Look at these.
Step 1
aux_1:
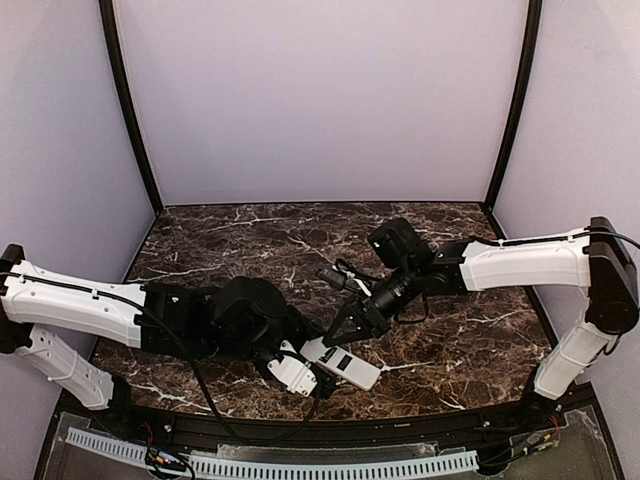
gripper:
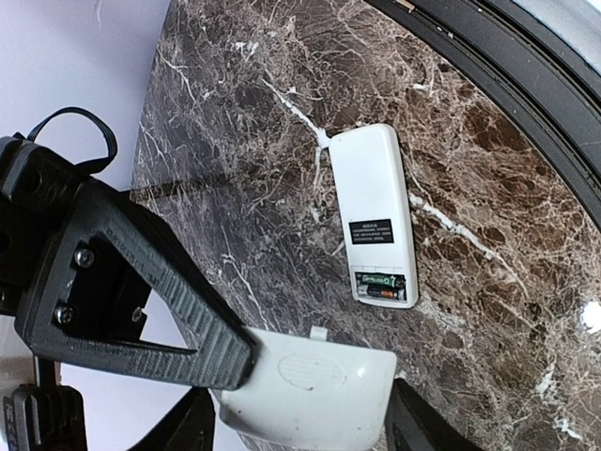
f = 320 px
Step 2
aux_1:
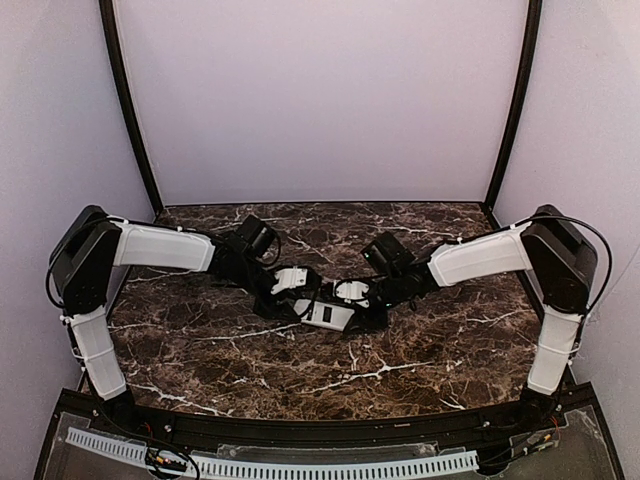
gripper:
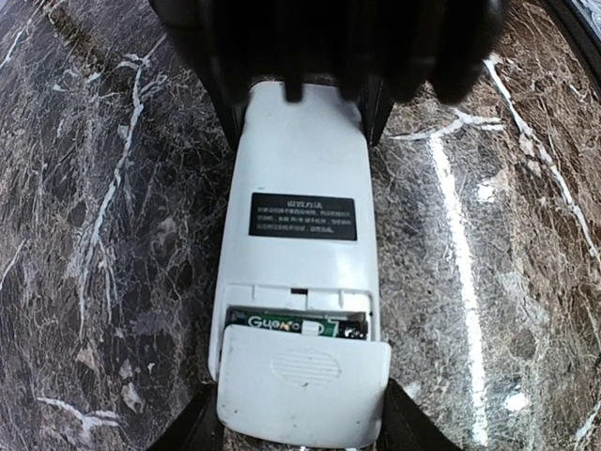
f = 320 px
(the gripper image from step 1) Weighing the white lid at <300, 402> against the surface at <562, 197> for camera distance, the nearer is the white lid at <300, 402>.
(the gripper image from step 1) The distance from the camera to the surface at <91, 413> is 50.5 cm.
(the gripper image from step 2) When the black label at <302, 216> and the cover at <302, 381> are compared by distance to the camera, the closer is the cover.
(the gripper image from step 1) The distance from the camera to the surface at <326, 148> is 26.0 cm.
